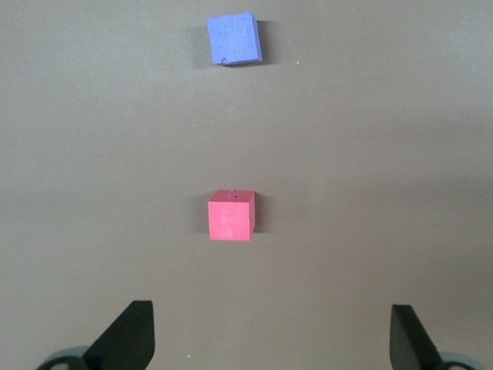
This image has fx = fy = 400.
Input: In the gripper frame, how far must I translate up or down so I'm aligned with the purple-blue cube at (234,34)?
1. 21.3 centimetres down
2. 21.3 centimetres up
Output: 2
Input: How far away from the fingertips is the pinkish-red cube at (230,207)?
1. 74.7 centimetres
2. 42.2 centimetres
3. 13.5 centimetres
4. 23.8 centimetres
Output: 2
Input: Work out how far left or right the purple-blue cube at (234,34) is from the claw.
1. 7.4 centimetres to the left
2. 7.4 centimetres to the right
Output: 1
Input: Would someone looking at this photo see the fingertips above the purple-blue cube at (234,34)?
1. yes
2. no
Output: 2
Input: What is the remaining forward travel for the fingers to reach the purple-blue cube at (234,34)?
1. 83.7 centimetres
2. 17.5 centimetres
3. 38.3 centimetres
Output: 3
